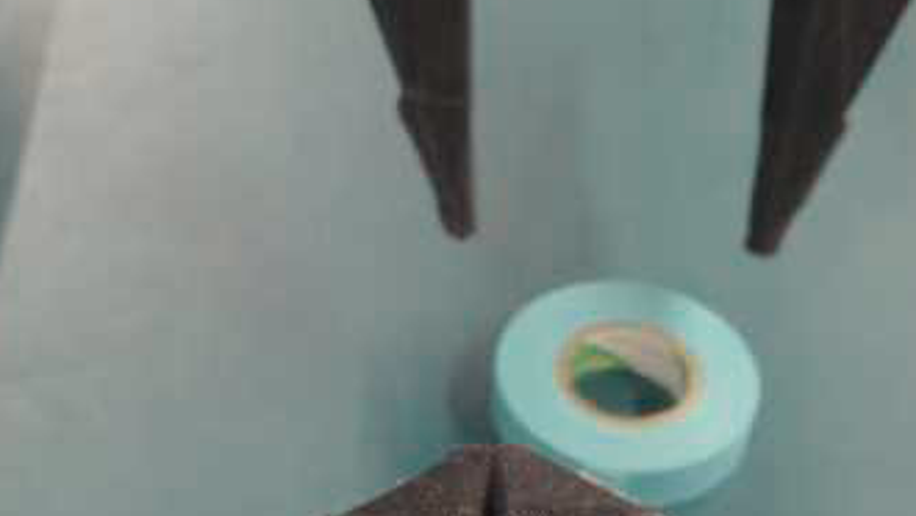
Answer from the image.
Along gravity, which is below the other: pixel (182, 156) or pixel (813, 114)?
The one that's lower is pixel (182, 156).
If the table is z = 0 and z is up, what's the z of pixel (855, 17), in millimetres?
Pixel (855, 17) is 109 mm above the table.
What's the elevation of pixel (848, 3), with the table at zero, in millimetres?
Pixel (848, 3) is 111 mm above the table.
